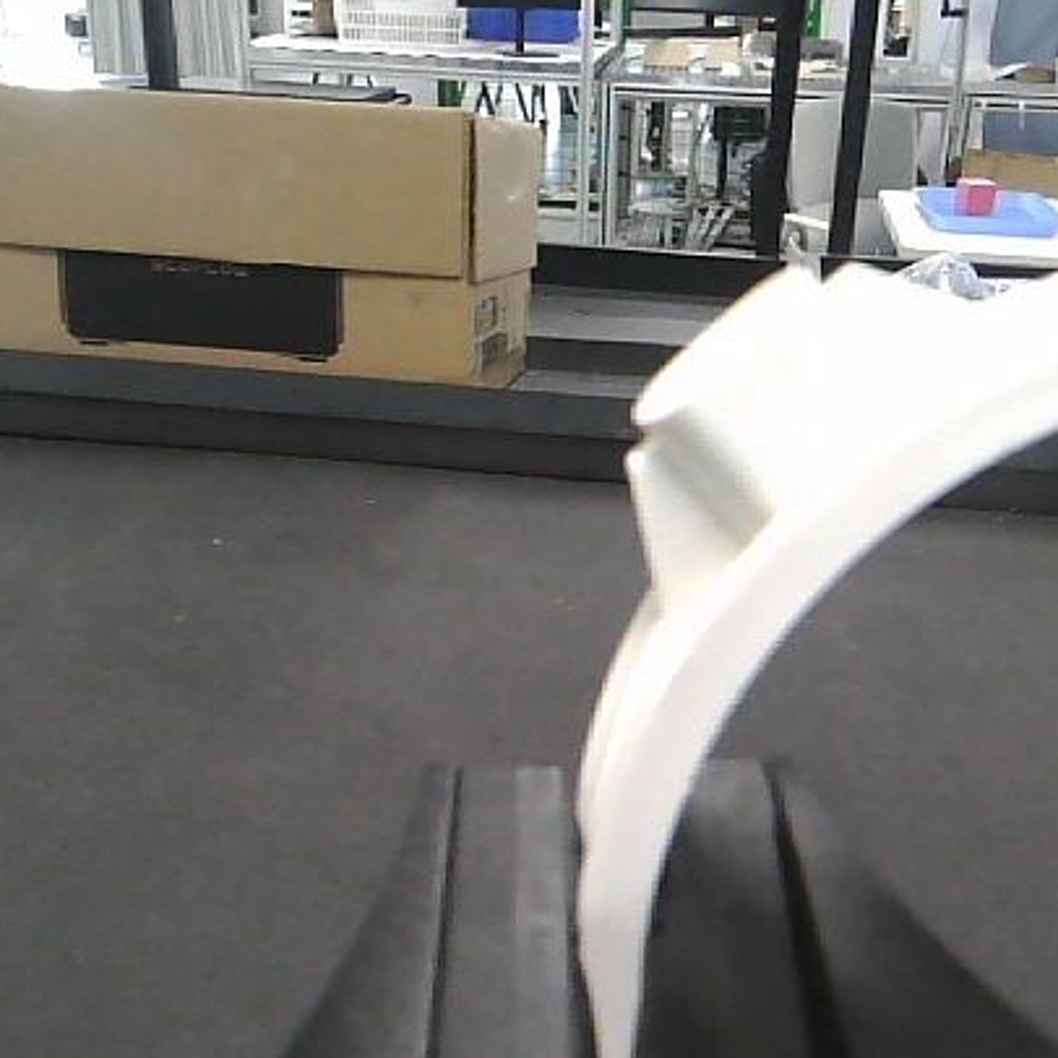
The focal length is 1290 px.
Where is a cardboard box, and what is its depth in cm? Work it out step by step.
Pixel: (241, 230)
Edges: (215, 362), (235, 94)
Apparent size = √((235 - 215)² + (362 - 94)²) = 269 px
Physical size ≈ 21.7 cm
Distance = focal length · physical size / apparent size = 1290 · 21.7 / 269 = 104.1 cm
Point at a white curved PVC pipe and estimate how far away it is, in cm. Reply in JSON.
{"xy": [809, 426], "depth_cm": 8.8}
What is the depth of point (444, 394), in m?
1.033
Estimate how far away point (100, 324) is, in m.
1.080
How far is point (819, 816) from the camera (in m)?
0.101
